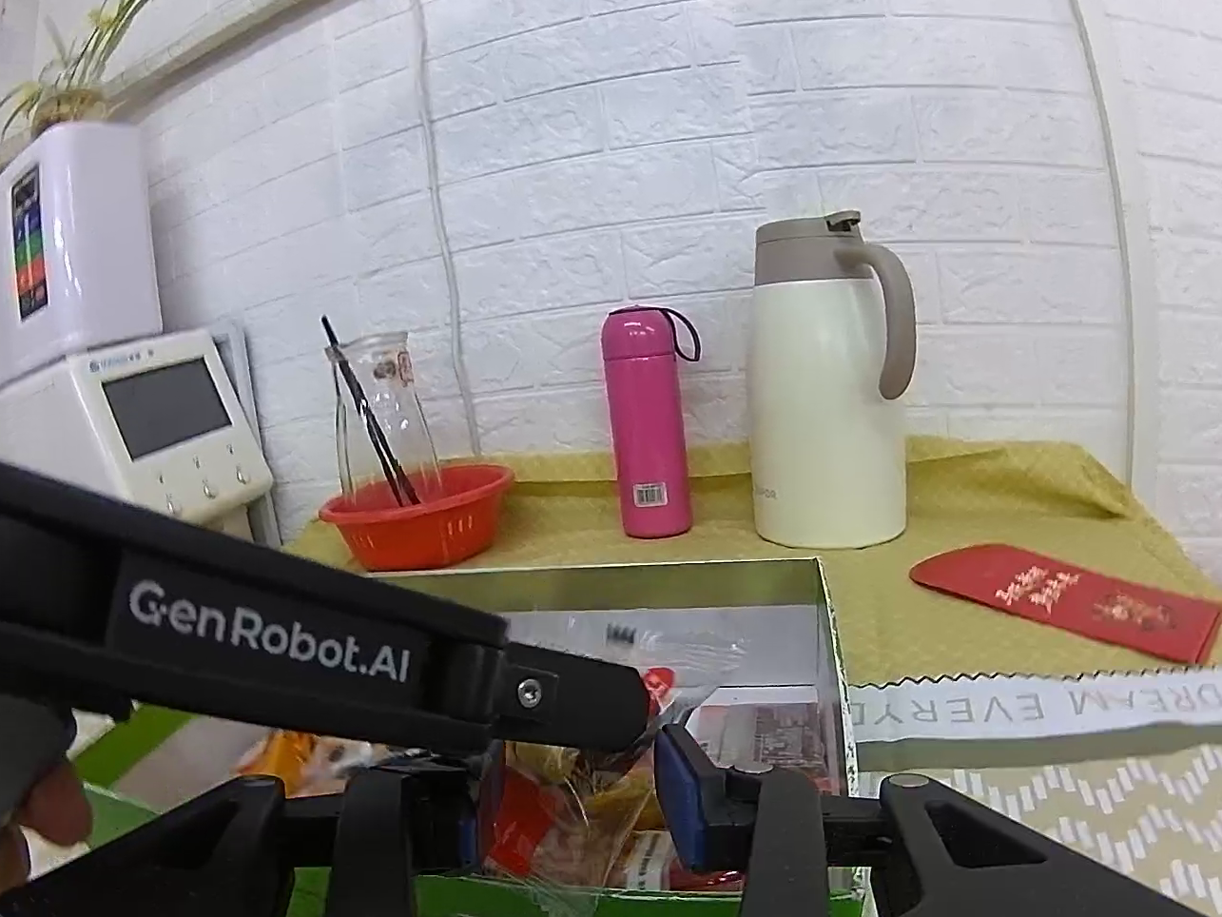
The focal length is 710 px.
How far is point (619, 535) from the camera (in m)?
0.642
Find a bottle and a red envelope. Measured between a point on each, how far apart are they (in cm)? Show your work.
Bottle: pixel (639, 344), depth ≈ 57.2 cm
Red envelope: pixel (998, 575), depth ≈ 41.5 cm
Offset across the image ≈ 29.7 cm
Depth offset = 57.2 − 41.5 = 15.7 cm
Straight-line distance = √(offset across the image² + depth offset²) = √(29.7² + 15.7²) = 33.6 cm
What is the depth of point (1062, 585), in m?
0.387
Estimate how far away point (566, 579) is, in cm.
34.9
